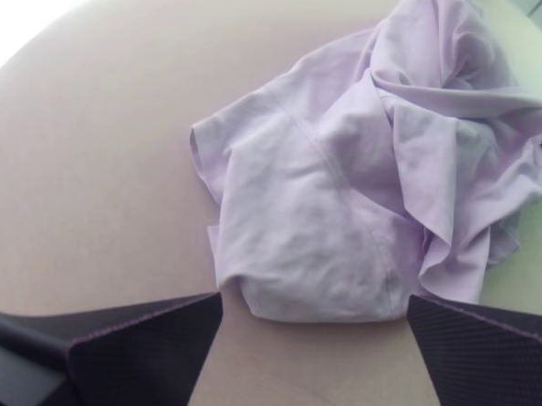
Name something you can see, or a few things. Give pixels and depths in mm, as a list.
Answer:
- shirt [308,234]: 201 mm

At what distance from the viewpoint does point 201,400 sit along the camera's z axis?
0.635 feet

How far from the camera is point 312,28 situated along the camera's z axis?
0.315m

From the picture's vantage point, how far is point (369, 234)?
0.207 meters

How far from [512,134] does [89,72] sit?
17.34 inches

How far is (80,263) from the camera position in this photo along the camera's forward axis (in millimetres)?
219

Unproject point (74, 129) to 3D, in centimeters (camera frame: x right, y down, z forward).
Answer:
(-19.0, -7.2, 25.6)

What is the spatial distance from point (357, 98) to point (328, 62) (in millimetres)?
89

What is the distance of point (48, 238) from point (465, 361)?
0.290 meters

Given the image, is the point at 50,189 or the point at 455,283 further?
the point at 50,189

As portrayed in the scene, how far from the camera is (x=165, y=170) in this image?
0.814ft

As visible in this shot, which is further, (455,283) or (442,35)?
(442,35)

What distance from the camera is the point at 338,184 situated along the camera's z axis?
21.9cm

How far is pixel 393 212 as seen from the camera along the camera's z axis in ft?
0.727

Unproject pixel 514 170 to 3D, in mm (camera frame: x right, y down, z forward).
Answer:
(212, -33, 219)

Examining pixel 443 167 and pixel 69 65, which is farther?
pixel 69 65

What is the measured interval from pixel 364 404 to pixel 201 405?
123 millimetres

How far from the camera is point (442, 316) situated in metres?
0.077
